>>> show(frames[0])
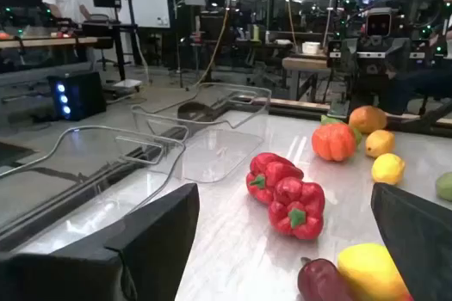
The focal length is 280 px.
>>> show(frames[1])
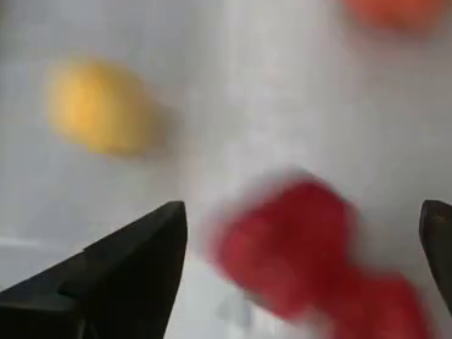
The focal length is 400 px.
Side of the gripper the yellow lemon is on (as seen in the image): left
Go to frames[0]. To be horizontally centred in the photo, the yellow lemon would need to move left.
